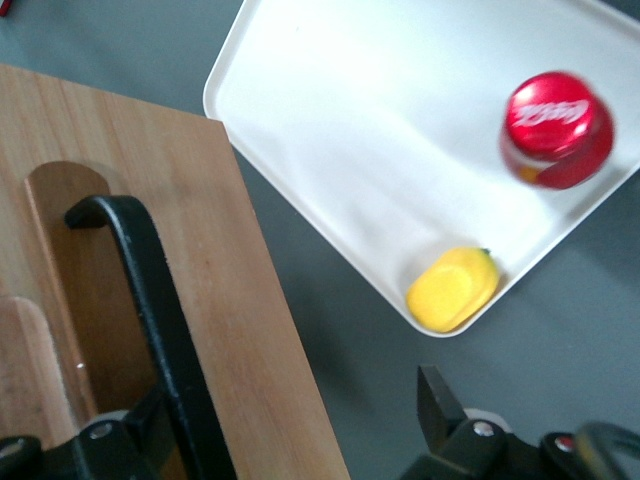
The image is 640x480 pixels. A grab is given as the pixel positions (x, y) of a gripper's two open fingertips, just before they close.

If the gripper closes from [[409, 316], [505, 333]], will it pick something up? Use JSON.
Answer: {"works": false, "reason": "slips"}

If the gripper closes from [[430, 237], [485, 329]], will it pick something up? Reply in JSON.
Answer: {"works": false, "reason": "blocked"}

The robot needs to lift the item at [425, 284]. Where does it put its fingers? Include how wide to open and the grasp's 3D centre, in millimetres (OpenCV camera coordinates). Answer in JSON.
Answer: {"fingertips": [[403, 291], [509, 275]], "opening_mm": 90, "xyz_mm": [108, 37, 325]}

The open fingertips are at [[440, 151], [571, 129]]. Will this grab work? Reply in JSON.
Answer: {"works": false, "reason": "finger_hits_object"}

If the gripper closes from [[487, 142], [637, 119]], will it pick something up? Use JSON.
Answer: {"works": true}

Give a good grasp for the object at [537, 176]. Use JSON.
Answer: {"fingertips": [[486, 143], [638, 132]]}

